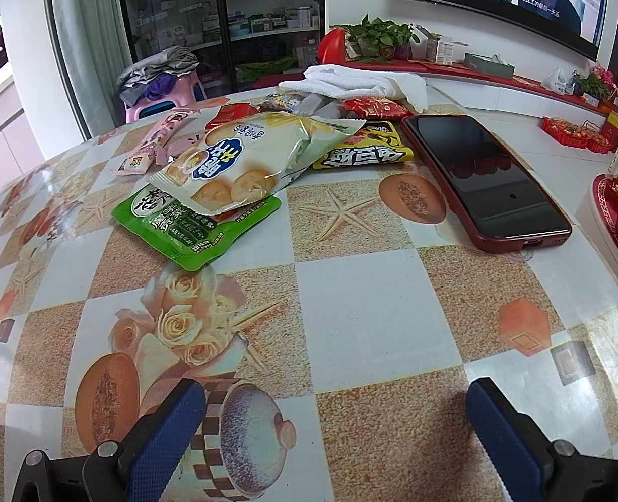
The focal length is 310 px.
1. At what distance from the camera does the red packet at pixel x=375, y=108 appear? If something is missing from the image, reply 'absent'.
26.7 centimeters
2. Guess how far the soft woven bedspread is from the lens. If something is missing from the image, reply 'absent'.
absent
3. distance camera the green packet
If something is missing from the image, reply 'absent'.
17.7 centimeters
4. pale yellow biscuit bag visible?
yes
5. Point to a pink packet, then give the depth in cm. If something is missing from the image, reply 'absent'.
x=156, y=145, 25.6 centimeters
